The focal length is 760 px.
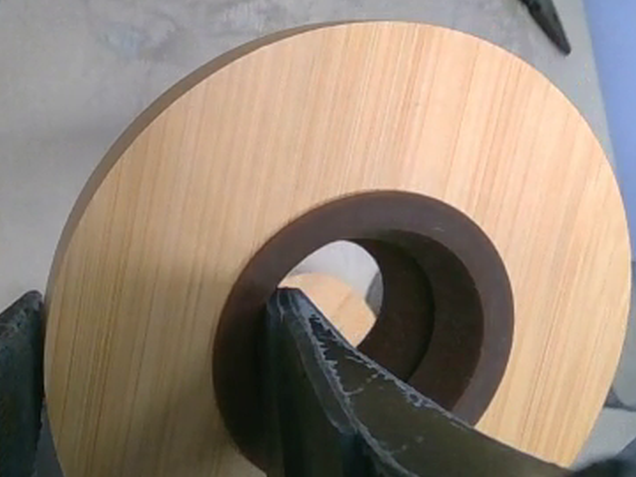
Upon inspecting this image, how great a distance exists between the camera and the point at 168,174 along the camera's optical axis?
0.404ft

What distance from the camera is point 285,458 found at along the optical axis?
0.120 m

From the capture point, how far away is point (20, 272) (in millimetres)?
301

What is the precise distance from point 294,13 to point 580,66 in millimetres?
349

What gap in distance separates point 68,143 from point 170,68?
7.1cm

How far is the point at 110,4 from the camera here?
0.339 metres

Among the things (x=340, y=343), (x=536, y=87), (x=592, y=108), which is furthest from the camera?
(x=592, y=108)

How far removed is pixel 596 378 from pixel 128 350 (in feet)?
0.330

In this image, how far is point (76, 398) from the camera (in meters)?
0.128

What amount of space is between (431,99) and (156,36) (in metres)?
0.253

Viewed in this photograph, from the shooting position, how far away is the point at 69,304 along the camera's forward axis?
0.123 m

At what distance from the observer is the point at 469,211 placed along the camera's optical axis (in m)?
0.147

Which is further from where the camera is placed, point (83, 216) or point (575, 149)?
point (575, 149)

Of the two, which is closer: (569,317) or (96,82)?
(569,317)

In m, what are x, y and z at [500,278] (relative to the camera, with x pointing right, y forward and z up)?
(0.034, 0.155, -0.007)

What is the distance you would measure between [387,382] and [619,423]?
649 mm

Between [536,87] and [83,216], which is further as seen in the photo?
[536,87]

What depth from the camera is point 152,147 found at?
121 millimetres

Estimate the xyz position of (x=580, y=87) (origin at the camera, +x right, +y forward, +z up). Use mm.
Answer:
(222, 680, 131)

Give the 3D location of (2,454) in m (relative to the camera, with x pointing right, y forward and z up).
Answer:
(-0.044, 0.102, -0.030)

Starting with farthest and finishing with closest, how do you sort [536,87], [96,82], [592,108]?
1. [592,108]
2. [96,82]
3. [536,87]

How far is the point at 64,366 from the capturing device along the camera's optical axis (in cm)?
12.6

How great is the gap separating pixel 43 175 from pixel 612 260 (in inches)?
9.12
